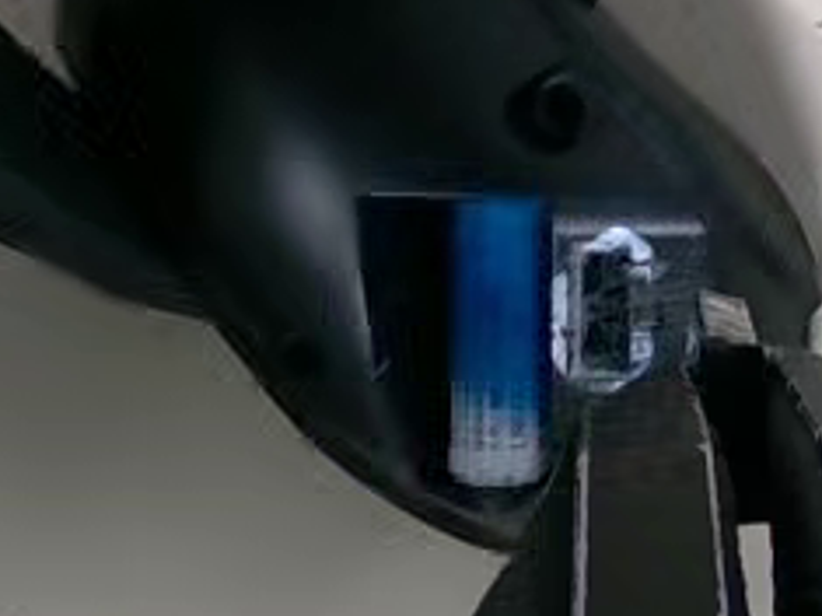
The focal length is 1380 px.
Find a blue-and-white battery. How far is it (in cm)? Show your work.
Position in the image: (498, 358)
Edges: (497, 488), (502, 197)
Span in pixels = √((502 − 497)² + (488 − 197)²) = 291 px
True span ≈ 3.2 cm
Depth = focal length × true span / span in pixels = 1380 × 3.2 / 291 = 15.2 cm
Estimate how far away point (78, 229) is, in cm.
15.6
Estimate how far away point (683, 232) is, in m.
0.143
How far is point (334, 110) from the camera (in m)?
0.152
